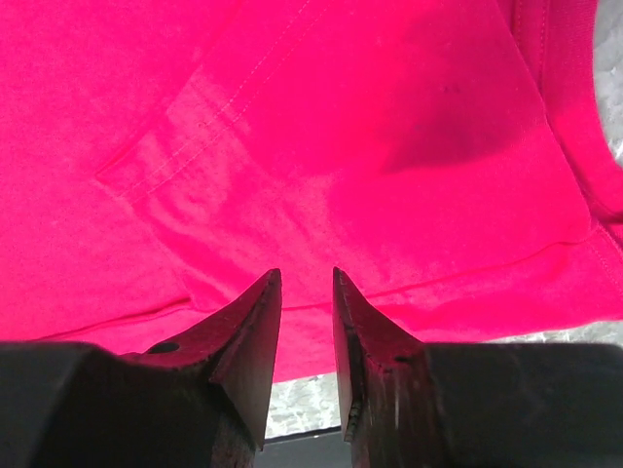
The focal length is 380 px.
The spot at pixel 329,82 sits 15.7 centimeters from the camera.
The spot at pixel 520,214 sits 18.3 centimeters from the camera.
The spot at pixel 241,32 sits 14.9 centimeters from the camera.
